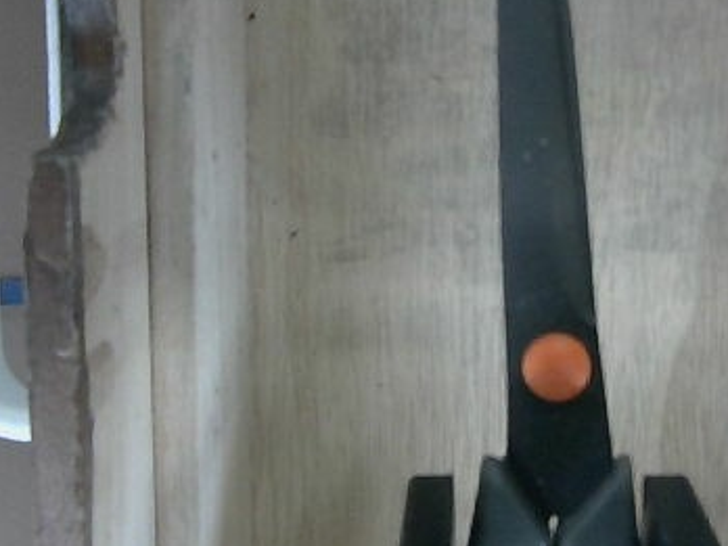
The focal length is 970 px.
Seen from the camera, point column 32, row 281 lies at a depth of 6.8 inches.
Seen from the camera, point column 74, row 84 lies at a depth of 7.0 inches.
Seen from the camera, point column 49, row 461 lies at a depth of 6.9 inches.
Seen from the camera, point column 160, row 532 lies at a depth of 7.7 inches.
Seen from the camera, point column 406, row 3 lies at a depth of 8.3 inches.
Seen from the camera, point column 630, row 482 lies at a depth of 5.4 inches.
